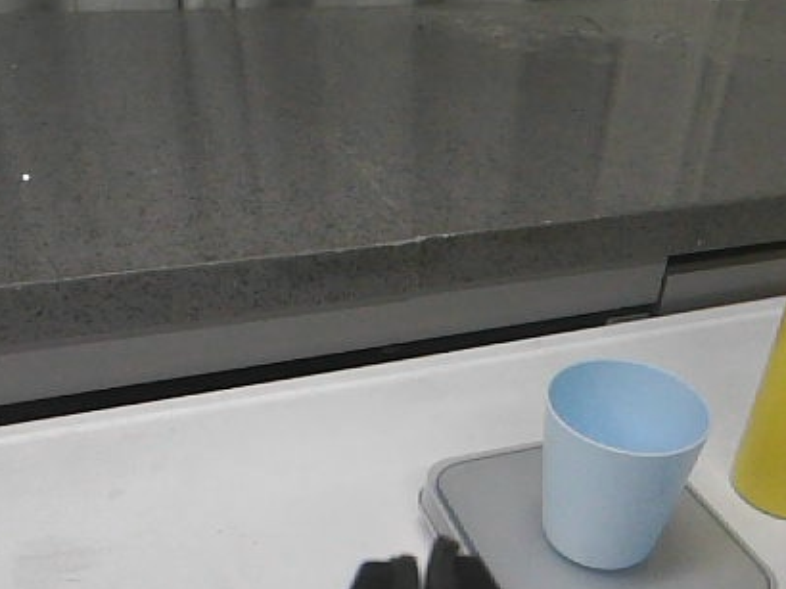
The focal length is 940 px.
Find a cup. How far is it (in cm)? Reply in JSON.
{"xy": [624, 421], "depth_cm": 45.9}
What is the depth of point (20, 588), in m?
0.476
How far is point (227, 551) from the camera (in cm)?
50.5
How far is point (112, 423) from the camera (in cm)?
59.0
